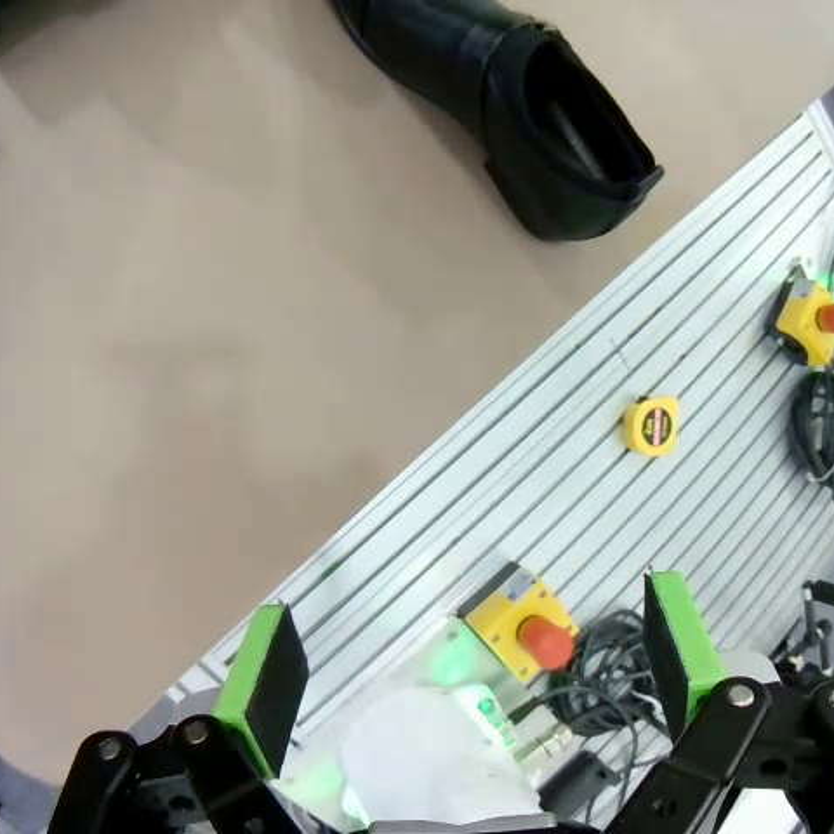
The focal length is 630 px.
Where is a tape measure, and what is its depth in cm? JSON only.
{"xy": [652, 417], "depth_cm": 61.5}
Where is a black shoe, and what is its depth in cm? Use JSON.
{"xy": [570, 165], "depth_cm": 32.4}
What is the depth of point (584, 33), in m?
0.41
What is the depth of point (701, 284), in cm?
65.2
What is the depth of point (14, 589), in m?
0.30
